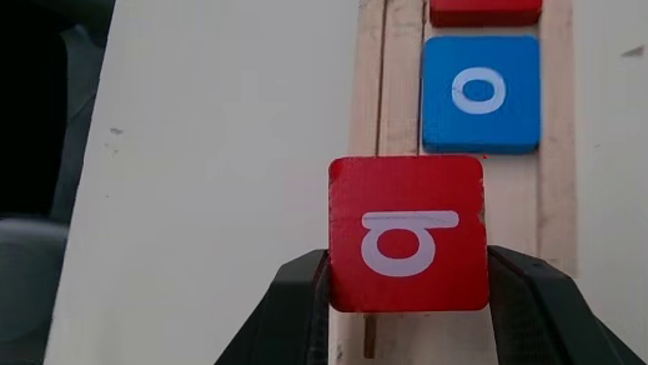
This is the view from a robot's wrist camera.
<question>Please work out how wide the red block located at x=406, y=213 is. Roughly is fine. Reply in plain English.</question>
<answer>The breadth of the red block located at x=406, y=213 is about 31 millimetres.</answer>
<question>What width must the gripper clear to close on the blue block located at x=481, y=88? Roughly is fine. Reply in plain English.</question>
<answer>The blue block located at x=481, y=88 is approximately 34 millimetres in width.</answer>
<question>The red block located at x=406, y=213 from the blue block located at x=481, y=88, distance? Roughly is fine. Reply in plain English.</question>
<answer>The segment joining the red block located at x=406, y=213 and the blue block located at x=481, y=88 has a length of 64 millimetres.</answer>
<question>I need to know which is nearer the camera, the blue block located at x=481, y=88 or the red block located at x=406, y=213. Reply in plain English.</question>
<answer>Between the blue block located at x=481, y=88 and the red block located at x=406, y=213, the lens is nearest to the red block.</answer>
